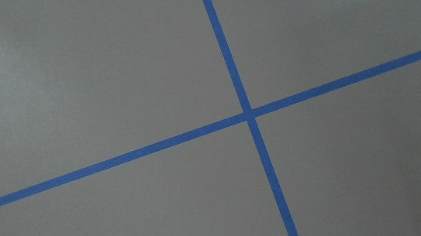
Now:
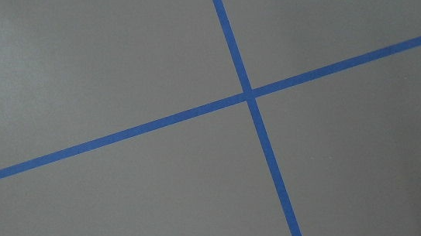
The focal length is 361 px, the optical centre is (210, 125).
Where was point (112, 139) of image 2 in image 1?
[116, 162]
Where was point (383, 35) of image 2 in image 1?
[379, 53]
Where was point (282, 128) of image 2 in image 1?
[283, 147]
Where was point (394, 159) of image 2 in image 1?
[394, 174]
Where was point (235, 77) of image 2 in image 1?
[235, 98]
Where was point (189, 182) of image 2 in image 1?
[193, 202]
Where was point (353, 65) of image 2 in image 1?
[350, 82]
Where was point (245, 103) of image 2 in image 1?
[245, 122]
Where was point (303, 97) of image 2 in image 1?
[302, 115]
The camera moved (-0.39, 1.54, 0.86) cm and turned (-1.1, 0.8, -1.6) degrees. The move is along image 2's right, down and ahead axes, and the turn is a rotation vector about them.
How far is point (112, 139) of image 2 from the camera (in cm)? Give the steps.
In image 1: (116, 162)
Lens distortion: small
With the camera's turn undone = (116, 162) rotated by (1.1, -0.8, 1.6) degrees = (110, 152)
Shift in y = 152 - 139 = 13 px
Pixels from centre = 152 - 125 = 27 px
Depth = (focal length * move down - pixels from centre * move ahead) / shift = (361 * 1.54 - 27 * 0.86) / 13 = (555.94 - 23.22) / 13 = 532.72 / 13 = 41.0 cm
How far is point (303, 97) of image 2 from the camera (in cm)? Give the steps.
In image 1: (302, 115)
Lens distortion: small
With the camera's turn undone = (302, 115) rotated by (1.1, -0.8, 1.6) degrees = (297, 111)
Shift in y = 111 - 97 = 14 px
Pixels from centre = 111 - 125 = -14 px
Depth = (focal length * move down - pixels from centre * move ahead) / shift = (361 * 1.54 - (-14) * 0.86) / 14 = (555.94 - (-12.04)) / 14 = 567.98 / 14 = 40.6 cm
